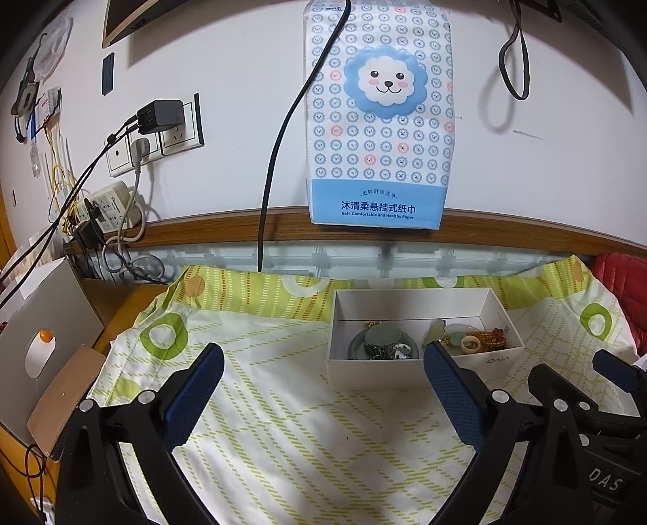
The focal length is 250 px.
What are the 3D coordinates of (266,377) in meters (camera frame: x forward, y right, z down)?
(0.221, -0.056, 0.099)

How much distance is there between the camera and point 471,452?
0.448 feet

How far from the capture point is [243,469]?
0.144 metres

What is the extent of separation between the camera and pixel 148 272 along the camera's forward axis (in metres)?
0.407

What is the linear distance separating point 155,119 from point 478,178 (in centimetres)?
44.2

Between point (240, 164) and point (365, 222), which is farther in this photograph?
point (240, 164)

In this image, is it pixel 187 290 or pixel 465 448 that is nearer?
pixel 465 448

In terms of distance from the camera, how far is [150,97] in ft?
0.837

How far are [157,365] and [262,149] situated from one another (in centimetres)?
30.3

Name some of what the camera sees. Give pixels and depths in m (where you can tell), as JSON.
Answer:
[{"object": "blue-and-white tissue pack", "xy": [378, 117], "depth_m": 0.195}, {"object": "white open box", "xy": [421, 374]}, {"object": "pale ring", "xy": [471, 344]}, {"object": "green jade disc", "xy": [382, 337], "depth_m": 0.240}, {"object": "wooden ledge", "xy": [202, 230], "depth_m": 0.339}, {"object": "cardboard box", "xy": [61, 404]}]

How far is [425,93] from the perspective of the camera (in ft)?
0.562

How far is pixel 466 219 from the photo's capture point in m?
0.274

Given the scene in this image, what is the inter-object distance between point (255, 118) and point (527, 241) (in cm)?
41.9

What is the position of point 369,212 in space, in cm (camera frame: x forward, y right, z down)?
(25.1, 4.7, -6.5)

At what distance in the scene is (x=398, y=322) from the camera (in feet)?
0.890

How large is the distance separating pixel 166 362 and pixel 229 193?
0.833ft

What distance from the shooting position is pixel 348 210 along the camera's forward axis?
25.3cm

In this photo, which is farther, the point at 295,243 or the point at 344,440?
the point at 295,243
